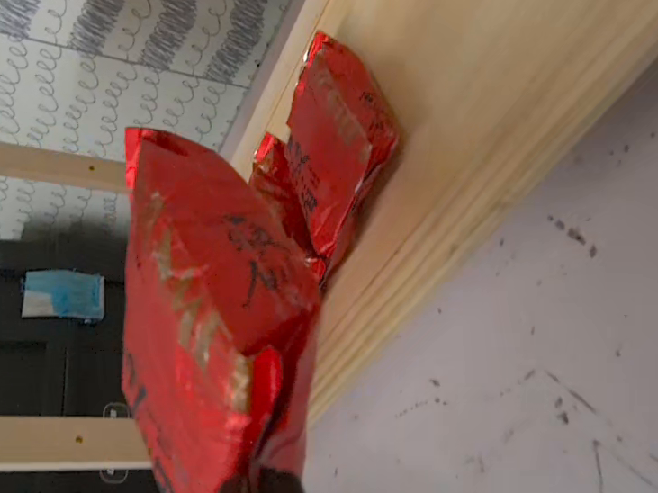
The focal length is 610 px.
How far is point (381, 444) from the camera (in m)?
0.258
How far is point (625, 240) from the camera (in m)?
0.170
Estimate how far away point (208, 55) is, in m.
0.500
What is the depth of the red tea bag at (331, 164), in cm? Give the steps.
Physical size ≈ 7.3 cm
Edges: (310, 238), (362, 64)
Size in the image = sqrt((362 - 310)^2 + (238 - 64)^2) = 182 px
Distance = focal length * physical size / size in the image = 610 * 7.3 / 182 = 24.5 cm
